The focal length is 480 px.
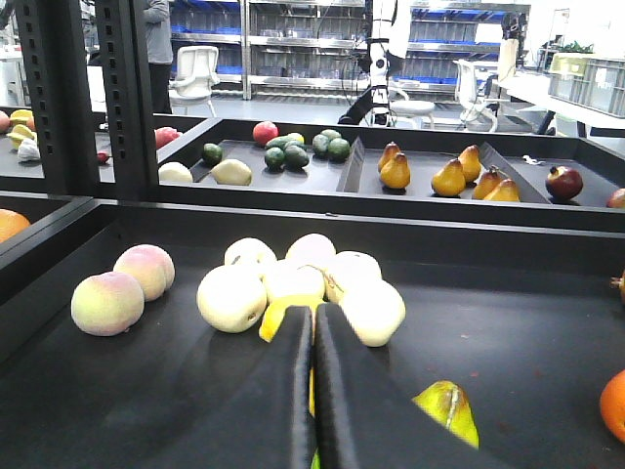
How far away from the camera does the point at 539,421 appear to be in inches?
19.13

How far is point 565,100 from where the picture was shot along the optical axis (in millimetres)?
2386

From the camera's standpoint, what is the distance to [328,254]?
0.699 metres

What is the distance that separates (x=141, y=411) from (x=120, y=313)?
13.5cm

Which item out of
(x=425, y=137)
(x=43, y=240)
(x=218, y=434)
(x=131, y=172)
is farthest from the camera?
(x=425, y=137)

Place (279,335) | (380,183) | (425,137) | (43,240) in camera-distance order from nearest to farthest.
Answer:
1. (279,335)
2. (43,240)
3. (380,183)
4. (425,137)

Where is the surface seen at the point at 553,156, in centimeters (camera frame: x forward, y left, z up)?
(152.3, -76.7, 19.7)

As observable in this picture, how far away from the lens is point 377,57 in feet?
7.463

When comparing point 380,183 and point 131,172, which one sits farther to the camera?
point 380,183

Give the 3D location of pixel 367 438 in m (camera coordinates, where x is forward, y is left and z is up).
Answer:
(0.065, -0.008, -0.029)

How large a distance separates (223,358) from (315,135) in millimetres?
1093

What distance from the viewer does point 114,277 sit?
1.947 ft

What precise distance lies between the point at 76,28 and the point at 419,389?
30.40 inches

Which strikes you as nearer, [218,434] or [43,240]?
[218,434]

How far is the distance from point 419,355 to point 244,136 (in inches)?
45.08

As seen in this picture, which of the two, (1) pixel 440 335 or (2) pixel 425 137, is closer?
(1) pixel 440 335

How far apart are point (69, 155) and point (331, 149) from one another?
2.388 feet

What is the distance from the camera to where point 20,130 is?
4.510ft

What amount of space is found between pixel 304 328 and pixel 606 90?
2.373 m

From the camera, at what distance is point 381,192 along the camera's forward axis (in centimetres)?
114.6

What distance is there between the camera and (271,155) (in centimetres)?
127.0

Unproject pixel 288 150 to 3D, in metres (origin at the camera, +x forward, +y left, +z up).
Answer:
(1.295, 0.054, 0.184)

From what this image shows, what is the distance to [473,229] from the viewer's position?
0.785 meters
